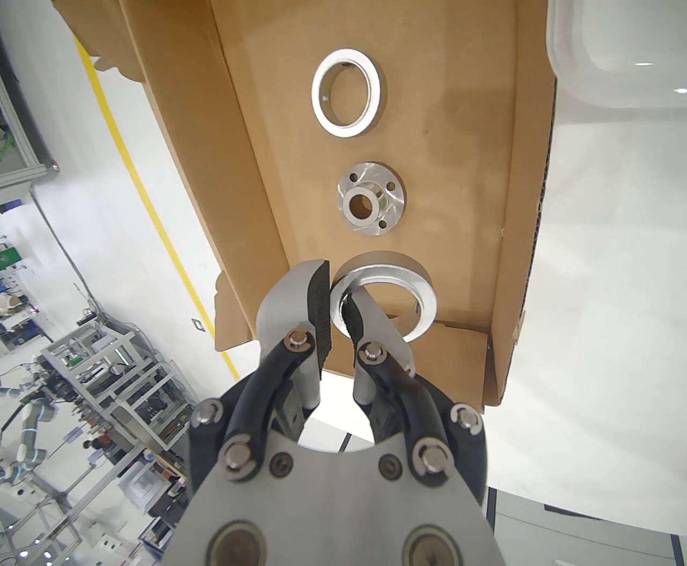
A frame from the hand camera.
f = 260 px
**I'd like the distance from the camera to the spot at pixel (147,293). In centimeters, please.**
I'd estimate 232.6 cm.

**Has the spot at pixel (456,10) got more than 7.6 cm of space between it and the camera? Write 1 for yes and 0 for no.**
1

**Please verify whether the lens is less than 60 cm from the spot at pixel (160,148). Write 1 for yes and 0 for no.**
0

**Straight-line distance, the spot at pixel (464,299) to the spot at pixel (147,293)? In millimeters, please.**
roughly 2813 mm

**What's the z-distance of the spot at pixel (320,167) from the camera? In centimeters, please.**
21.1 cm, roughly.

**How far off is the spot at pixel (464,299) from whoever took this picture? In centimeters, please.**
About 20.8 cm.

